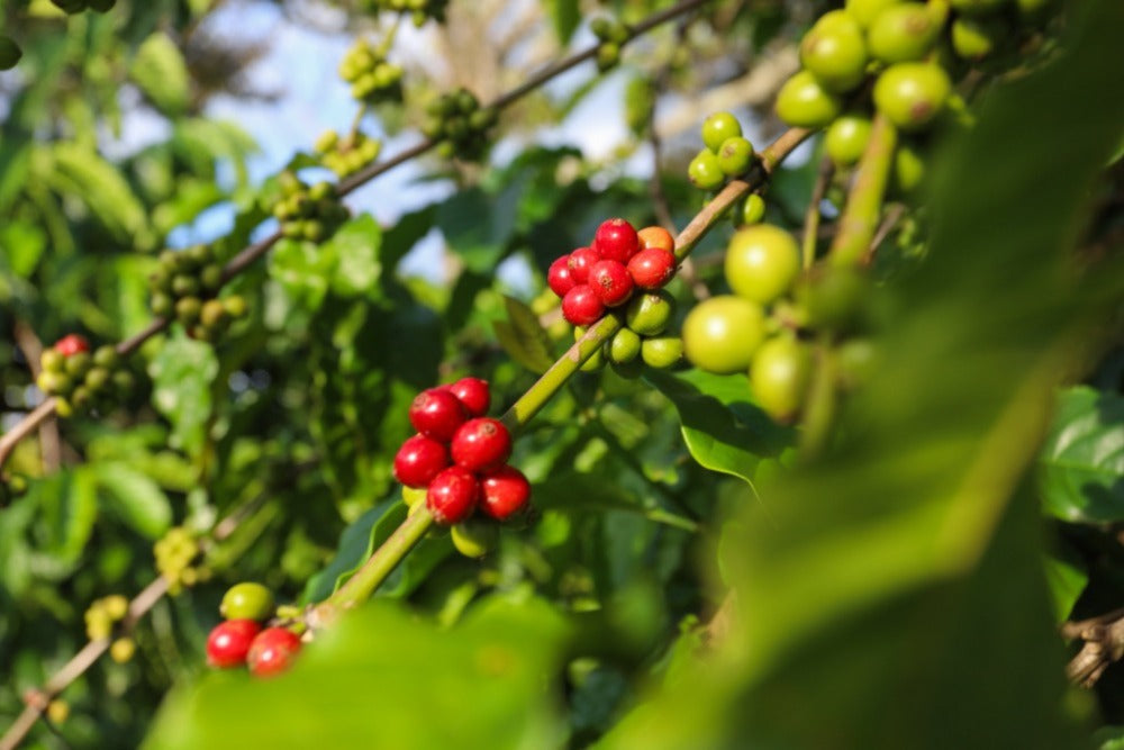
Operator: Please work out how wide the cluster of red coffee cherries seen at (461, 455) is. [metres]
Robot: 0.032 m or so.
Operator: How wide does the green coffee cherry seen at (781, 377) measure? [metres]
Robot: Maybe 0.010 m.
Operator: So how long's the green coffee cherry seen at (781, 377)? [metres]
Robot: It comes to about 0.014 m.
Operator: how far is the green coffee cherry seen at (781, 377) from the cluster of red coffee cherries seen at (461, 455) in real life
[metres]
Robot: roughly 0.090 m
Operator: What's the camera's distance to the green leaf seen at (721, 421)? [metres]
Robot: Depth: 0.363 m.
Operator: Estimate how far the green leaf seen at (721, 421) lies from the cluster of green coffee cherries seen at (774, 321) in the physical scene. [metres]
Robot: Approximately 0.127 m.
